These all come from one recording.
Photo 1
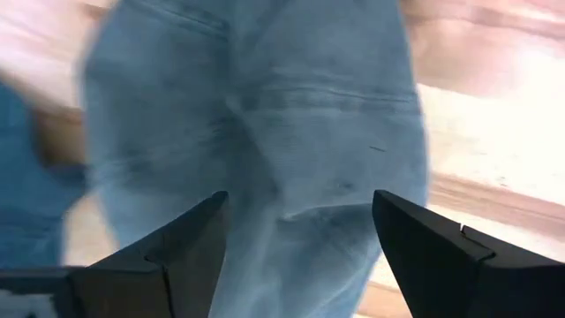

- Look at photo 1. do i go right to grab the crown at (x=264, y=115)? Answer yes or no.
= no
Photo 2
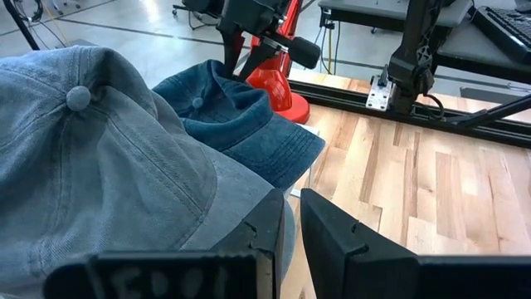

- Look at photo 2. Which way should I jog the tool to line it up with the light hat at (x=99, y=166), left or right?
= left
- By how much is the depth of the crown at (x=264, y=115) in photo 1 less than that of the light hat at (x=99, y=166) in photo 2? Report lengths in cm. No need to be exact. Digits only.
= 3
